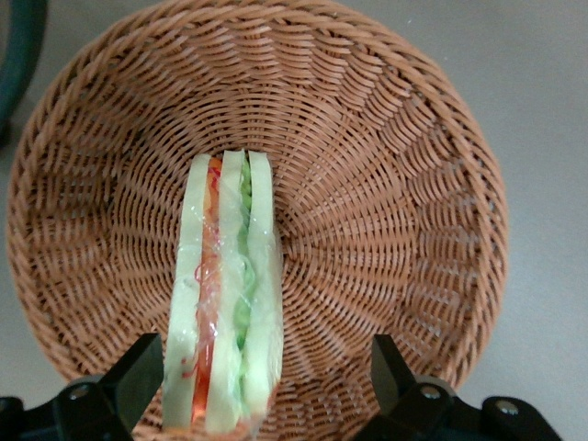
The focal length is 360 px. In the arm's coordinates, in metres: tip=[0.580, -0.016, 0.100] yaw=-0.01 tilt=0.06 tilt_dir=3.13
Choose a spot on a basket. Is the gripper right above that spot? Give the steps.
Basket: at (395, 185)
Spot straight below the gripper: (270, 339)
Gap right in the image ≈ 0.072 m
Gap up in the image ≈ 0.066 m
Image right, in the arm's axes = (cos(yaw), sin(yaw)) = (cos(-0.01), sin(-0.01)) = (1.000, -0.010)
Image up, in the arm's axes = (-sin(yaw), cos(yaw)) = (0.010, 1.000)
Move = gap right · image right + gap up · image up = 0.072 · (1.000, -0.010) + 0.066 · (0.010, 1.000) = (0.073, 0.065) m
Target = tip + move = (0.580, -0.016) + (0.073, 0.065) = (0.653, 0.049) m
Distance to move = √(0.073² + 0.065²) = 0.098 m
Lined up (within 0.02 m)? 0.098 ≥ 0.02, so no
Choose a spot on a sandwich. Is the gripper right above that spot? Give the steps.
Sandwich: at (224, 302)
Spot straight below the gripper: (270, 339)
Gap right in the image ≈ -0.021 m
Gap up in the image ≈ 0.016 m
Image right, in the arm's axes = (cos(yaw), sin(yaw)) = (cos(-0.01), sin(-0.01)) = (1.000, -0.010)
Image up, in the arm's axes = (-sin(yaw), cos(yaw)) = (0.010, 1.000)
Move = gap right · image right + gap up · image up = -0.021 · (1.000, -0.010) + 0.016 · (0.010, 1.000) = (-0.021, 0.016) m
Target = tip + move = (0.580, -0.016) + (-0.021, 0.016) = (0.559, 0.000) m
Distance to move = √((-0.021)² + 0.016²) = 0.026 m
Lined up (within 0.02 m)? 0.026 ≥ 0.02, so no
